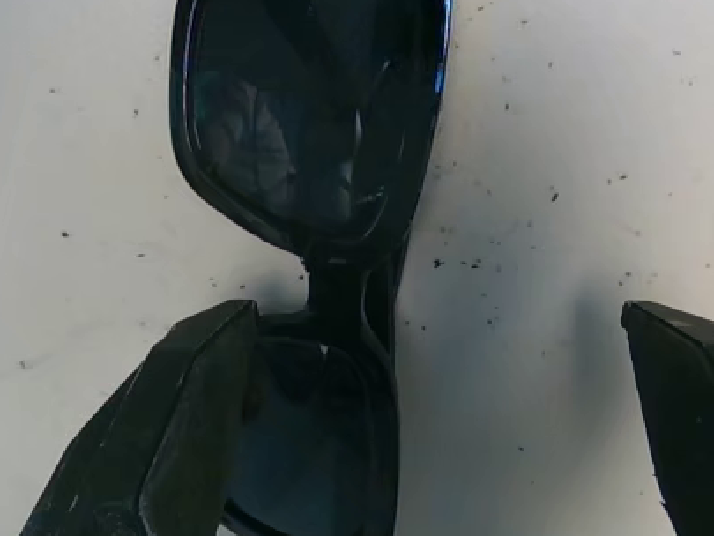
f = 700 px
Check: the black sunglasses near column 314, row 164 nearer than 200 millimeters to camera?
yep
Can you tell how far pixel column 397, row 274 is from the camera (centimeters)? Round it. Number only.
15
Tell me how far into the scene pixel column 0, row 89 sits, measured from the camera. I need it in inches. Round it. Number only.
5
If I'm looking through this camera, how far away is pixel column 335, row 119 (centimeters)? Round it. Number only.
12
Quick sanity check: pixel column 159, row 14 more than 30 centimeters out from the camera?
nope
